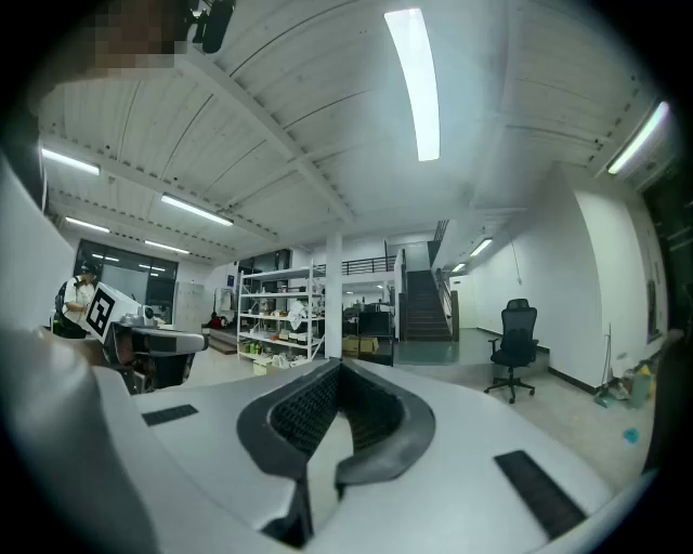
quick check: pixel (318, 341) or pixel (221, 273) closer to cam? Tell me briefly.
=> Should be pixel (318, 341).
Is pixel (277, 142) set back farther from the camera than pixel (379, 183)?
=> no
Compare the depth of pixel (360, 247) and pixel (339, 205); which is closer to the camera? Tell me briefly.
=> pixel (339, 205)
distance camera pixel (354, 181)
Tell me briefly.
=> 2.05m, roughly.
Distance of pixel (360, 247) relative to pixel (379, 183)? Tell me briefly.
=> Roughly 7.38m.
